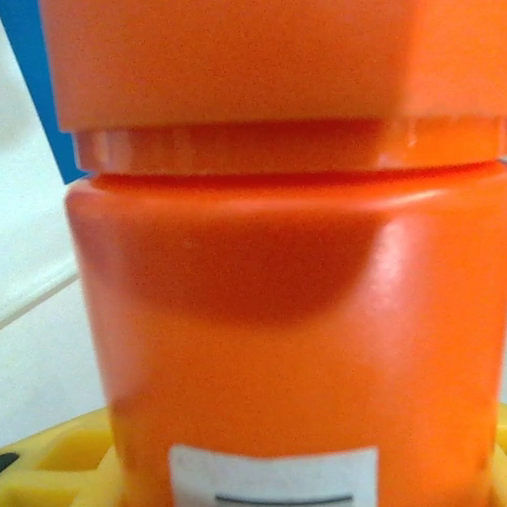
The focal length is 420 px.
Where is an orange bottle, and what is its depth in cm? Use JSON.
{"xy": [296, 217], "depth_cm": 4.4}
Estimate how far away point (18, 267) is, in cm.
54.3
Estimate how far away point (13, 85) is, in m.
0.510
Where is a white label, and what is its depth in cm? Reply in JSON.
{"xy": [207, 480], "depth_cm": 5.2}
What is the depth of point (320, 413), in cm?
4.9
